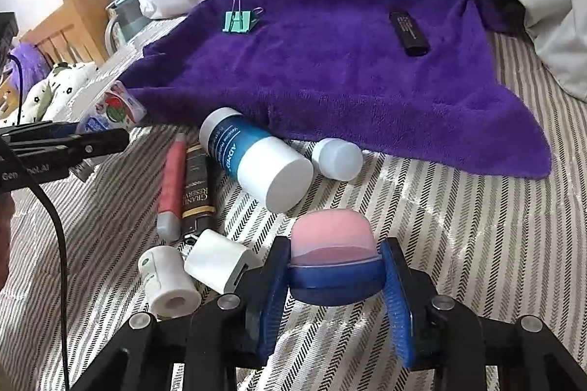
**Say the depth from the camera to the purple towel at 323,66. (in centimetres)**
24.7 cm

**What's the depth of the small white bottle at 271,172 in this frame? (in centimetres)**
14.9 cm

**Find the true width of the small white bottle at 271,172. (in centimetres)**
3.2 cm

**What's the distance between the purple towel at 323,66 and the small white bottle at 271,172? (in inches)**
5.3 in

